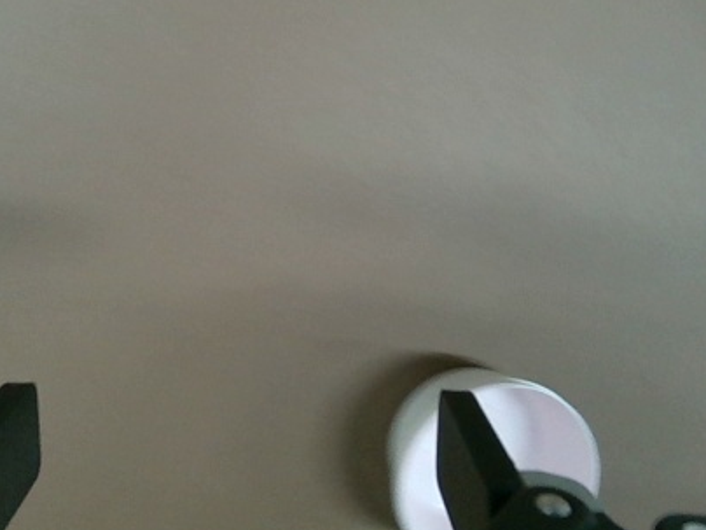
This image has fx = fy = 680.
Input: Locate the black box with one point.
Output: No black box in this image.
Input: what depth is the white bowl at
Measure in mm. Roughly is fine. Just the number.
Output: 366
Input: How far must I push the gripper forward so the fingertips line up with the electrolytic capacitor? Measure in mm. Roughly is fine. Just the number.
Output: Electrolytic capacitor not visible.
